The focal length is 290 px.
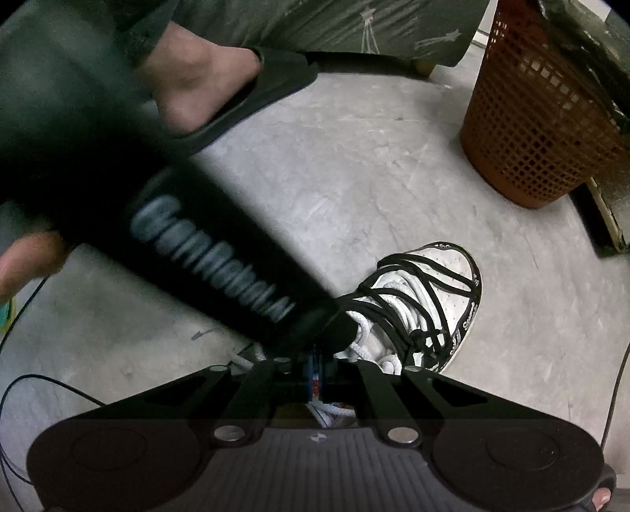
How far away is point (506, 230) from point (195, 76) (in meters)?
0.430

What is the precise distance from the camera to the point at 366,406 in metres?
0.073

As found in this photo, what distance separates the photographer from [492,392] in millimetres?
258

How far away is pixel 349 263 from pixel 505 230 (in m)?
0.226

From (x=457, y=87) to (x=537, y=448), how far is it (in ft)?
2.024

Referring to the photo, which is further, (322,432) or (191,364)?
(191,364)

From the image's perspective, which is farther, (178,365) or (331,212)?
(331,212)

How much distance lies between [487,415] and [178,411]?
0.075m

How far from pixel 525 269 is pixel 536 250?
0.044 meters

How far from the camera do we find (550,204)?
352 mm

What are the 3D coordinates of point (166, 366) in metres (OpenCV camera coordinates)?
(-0.147, 0.088, 0.254)

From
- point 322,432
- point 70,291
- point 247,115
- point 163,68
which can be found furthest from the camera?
point 247,115

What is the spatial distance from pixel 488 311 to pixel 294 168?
28.3 centimetres

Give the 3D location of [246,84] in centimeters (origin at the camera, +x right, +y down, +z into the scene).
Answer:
(-8.8, -25.0, 30.9)

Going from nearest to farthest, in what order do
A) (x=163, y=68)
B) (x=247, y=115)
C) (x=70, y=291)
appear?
1. (x=163, y=68)
2. (x=70, y=291)
3. (x=247, y=115)

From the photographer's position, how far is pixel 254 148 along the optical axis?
13.59 inches

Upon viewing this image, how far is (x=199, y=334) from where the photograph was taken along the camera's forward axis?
0.267 meters

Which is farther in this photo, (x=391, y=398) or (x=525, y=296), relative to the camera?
(x=525, y=296)

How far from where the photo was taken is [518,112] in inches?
9.12

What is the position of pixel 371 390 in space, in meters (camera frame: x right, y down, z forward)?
(0.015, 0.030, 0.074)

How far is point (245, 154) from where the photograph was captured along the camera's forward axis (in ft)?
1.119

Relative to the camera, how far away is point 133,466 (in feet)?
0.126

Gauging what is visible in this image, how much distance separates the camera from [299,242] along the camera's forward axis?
0.304 meters
